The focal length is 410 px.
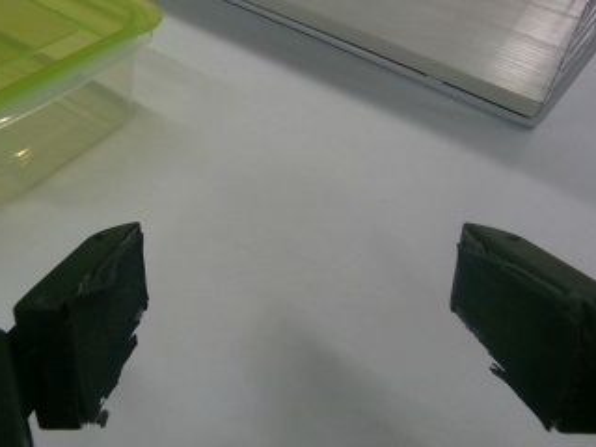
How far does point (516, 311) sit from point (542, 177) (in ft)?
0.52

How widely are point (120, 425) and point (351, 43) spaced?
234mm

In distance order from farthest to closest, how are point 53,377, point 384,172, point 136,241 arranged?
point 384,172
point 136,241
point 53,377

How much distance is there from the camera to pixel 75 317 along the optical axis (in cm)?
6.1

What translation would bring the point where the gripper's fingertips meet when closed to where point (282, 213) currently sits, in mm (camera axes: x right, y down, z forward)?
(-6, -11, 61)

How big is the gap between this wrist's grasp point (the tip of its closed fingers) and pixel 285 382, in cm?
5.0

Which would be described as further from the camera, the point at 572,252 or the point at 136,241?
the point at 572,252

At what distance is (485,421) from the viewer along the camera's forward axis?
0.13 meters

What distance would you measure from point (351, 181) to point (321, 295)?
6.1 cm

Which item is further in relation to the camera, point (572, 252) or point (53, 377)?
point (572, 252)

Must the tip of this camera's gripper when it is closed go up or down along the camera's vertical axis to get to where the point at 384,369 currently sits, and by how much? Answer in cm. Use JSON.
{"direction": "down", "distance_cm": 4.3}

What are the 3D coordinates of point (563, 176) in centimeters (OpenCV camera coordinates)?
(13.0, -2.3, 21.0)

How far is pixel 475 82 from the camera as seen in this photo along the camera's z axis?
230 mm

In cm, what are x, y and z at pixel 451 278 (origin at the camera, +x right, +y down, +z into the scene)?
(6.0, 2.2, 16.5)

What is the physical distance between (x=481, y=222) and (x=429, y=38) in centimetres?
13.4

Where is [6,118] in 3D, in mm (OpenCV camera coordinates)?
(-94, -34, 122)

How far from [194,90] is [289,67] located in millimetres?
59

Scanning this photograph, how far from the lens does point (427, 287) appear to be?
16.1cm

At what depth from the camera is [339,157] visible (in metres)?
0.20

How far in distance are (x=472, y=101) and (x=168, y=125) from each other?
6.57 inches

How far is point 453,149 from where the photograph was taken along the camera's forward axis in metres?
0.21

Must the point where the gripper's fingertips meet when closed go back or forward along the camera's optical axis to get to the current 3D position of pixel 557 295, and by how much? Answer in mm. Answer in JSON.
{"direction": "back", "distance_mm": 44}

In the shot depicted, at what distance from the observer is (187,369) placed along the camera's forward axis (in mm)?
131

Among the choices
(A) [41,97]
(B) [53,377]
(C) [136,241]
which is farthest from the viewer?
(A) [41,97]

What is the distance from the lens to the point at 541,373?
0.240 ft

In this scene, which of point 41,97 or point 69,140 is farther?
point 69,140

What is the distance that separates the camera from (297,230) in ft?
0.56
